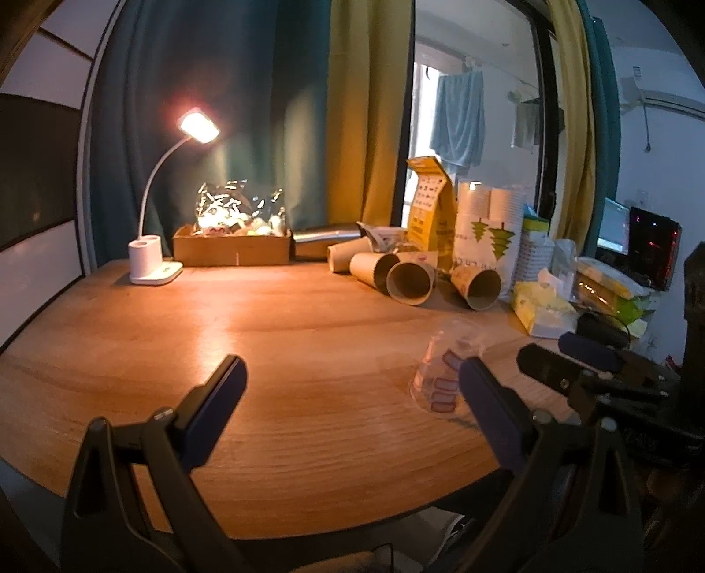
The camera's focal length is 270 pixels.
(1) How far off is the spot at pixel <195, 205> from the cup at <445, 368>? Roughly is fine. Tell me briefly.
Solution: Looks like 0.56 metres.
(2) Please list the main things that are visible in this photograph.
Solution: A table, a lamp, a box, cups, a yellow bag, curtains, a hanging blue cloth and gripper jaws are visible.
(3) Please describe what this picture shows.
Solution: The picture shows a wooden table in a curtained room, with a lit desk lamp, a box, several cups and various packages on it, and dark gripper jaws in the foreground.
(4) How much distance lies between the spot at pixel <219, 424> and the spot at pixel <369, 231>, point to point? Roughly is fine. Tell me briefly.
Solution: It comes to 0.58 metres.
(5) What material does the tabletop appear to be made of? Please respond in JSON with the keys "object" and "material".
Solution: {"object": "tabletop", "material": "wood"}
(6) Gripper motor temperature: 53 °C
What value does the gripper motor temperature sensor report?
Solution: 53 °C
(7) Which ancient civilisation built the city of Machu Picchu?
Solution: The Inca civilisation
